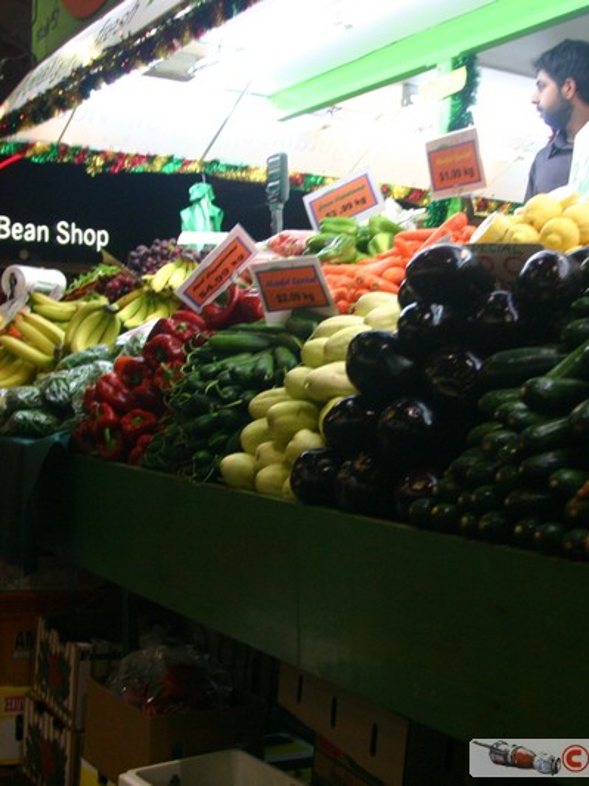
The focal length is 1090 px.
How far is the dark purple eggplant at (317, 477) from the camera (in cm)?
187.9
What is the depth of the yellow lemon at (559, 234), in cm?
212.7
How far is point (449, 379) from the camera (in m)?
1.722
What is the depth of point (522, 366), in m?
1.662
